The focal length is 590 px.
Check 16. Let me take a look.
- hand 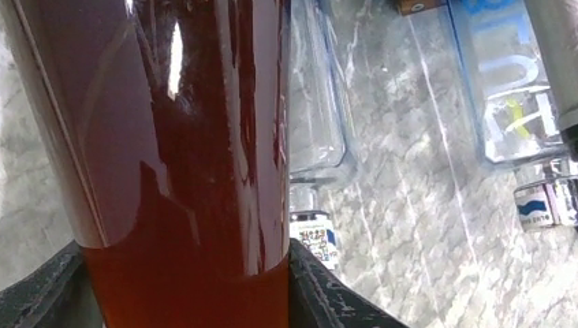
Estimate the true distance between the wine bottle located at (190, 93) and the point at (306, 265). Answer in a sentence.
It comes to 1.6 inches.
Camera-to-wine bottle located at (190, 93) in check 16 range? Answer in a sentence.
I'd say 4.1 inches.
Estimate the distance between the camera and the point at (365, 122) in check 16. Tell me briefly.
13.7 inches or so.
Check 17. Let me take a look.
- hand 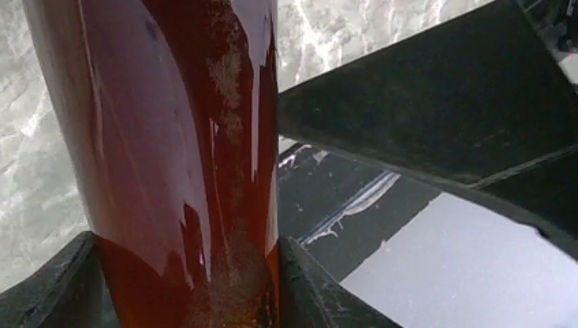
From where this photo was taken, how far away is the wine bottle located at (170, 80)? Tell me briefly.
Roughly 4.8 inches from the viewpoint.
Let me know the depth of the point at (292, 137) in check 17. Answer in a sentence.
It's 7.1 inches away.
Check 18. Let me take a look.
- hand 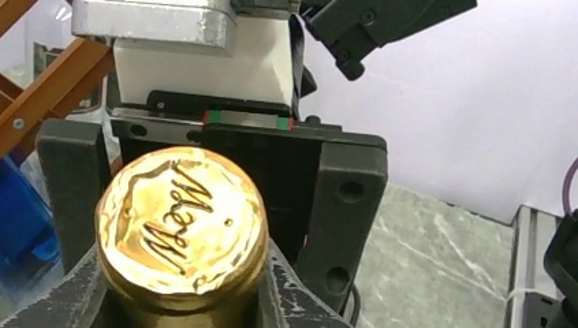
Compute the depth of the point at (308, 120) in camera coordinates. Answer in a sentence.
That's 8.3 inches.
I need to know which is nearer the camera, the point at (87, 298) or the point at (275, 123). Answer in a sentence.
It's the point at (87, 298).
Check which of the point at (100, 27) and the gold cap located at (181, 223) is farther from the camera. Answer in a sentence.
The point at (100, 27) lies farther out.
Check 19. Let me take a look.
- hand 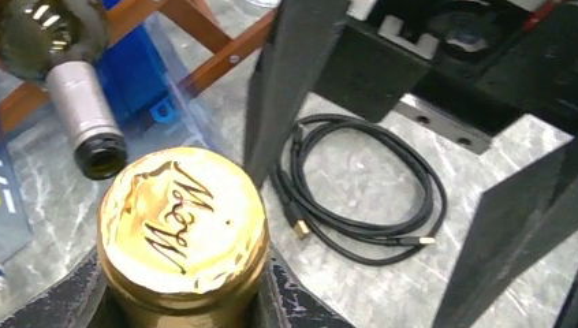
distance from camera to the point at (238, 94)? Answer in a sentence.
I'd estimate 23.2 inches.
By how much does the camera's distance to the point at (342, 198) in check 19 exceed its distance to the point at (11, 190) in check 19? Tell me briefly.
Around 7.2 inches, I think.
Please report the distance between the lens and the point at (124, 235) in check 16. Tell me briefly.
Depth: 4.2 inches.
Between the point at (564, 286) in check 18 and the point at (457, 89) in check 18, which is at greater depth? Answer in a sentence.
The more distant is the point at (457, 89) in check 18.
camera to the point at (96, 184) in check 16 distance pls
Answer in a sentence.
The depth is 4.1 inches.
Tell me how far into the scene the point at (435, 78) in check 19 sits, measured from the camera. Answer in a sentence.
That's 9.7 inches.
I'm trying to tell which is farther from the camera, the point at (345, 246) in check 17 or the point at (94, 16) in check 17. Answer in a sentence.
I think the point at (345, 246) in check 17.
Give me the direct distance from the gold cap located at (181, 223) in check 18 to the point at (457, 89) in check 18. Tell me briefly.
Straight line: 27.0 inches.
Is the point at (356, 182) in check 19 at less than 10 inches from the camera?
no
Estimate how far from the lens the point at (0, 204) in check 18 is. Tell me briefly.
Somewhere near 16.0 inches.
